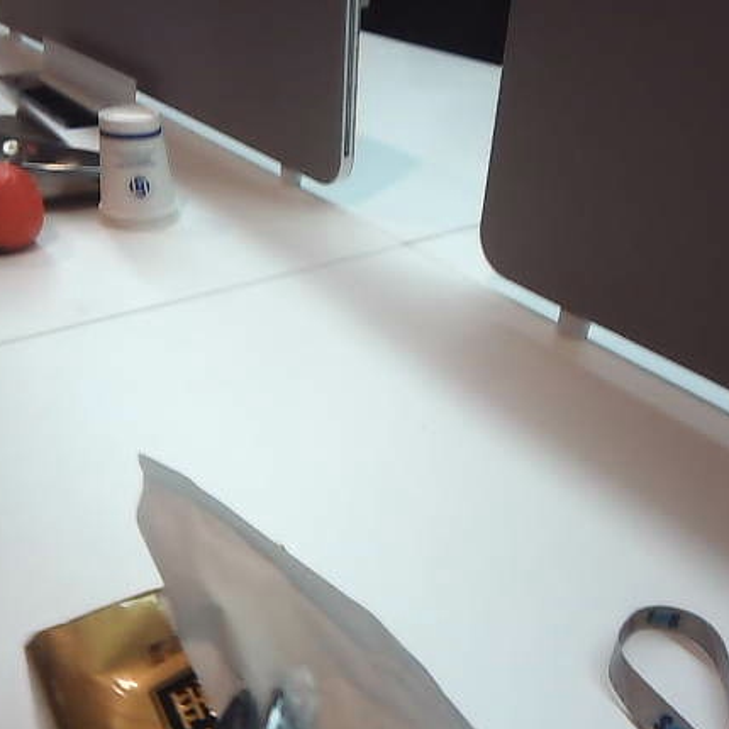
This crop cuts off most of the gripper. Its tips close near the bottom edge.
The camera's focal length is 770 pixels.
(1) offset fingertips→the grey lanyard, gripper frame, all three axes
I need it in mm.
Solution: Right by 133 mm; down by 186 mm; forward by 138 mm.
